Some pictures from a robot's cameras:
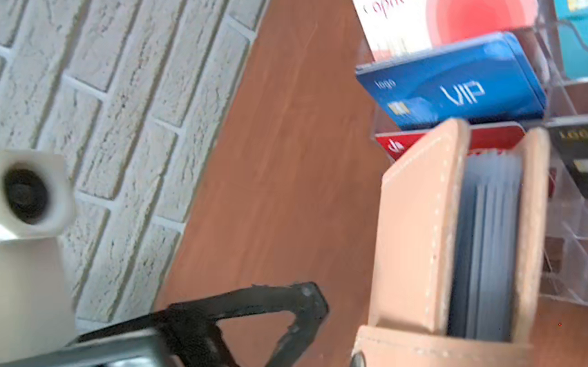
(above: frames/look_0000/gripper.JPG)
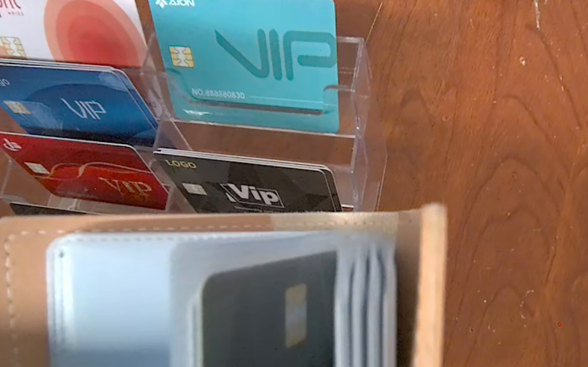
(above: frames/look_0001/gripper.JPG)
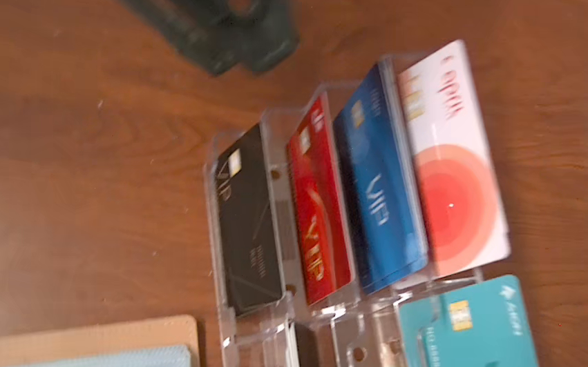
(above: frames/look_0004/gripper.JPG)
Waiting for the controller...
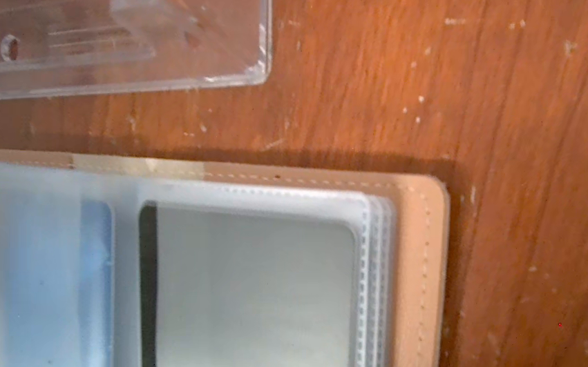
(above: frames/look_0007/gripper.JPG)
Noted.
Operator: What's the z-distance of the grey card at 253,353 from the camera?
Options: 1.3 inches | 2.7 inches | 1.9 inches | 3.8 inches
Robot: 3.8 inches
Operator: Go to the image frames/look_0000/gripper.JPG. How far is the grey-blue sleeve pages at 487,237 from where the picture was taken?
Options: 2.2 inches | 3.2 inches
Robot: 3.2 inches
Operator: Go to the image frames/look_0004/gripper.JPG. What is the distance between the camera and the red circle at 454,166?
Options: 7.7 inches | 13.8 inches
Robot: 7.7 inches
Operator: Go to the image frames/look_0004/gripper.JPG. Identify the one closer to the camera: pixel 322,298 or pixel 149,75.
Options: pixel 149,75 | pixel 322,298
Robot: pixel 322,298
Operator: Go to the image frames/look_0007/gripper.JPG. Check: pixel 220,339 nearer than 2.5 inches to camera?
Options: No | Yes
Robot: No
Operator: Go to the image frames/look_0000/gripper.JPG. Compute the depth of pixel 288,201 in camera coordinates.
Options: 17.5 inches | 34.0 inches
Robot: 17.5 inches
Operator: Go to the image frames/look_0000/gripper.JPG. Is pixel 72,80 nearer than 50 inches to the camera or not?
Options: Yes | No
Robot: Yes
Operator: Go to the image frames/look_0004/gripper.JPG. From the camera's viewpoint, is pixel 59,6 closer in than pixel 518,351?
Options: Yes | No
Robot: No
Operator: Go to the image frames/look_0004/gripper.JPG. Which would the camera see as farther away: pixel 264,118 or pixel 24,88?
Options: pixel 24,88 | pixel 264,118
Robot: pixel 24,88
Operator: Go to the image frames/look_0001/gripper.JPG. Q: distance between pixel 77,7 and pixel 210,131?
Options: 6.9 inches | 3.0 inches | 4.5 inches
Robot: 3.0 inches
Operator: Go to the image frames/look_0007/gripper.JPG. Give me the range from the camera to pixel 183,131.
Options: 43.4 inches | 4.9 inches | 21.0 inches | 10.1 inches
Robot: 4.9 inches
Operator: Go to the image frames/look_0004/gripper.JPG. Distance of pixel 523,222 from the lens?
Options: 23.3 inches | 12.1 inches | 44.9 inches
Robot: 12.1 inches
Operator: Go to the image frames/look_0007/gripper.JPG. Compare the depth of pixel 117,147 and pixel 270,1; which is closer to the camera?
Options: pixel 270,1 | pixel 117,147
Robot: pixel 270,1
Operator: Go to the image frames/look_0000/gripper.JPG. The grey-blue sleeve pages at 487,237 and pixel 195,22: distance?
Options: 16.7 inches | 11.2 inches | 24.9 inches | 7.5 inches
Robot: 24.9 inches
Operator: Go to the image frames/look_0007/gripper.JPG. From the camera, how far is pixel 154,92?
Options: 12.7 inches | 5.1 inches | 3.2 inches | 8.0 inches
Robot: 5.1 inches
